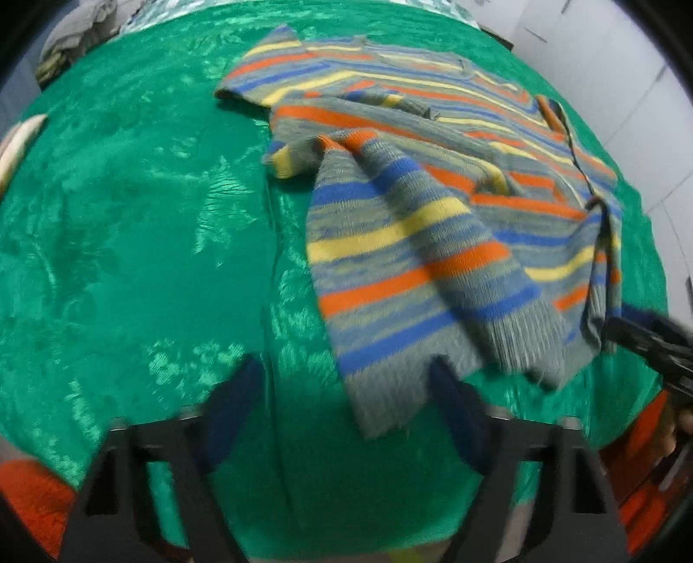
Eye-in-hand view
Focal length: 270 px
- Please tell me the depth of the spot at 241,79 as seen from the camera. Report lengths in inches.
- Approximately 7.0 in
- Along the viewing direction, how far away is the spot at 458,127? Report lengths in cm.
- Approximately 19.4 cm
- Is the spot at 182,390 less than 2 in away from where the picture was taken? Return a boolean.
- False
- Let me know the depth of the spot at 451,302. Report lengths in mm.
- Approximately 121 mm
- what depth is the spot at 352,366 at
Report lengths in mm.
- Approximately 114 mm
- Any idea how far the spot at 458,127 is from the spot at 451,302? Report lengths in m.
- Approximately 0.176 m
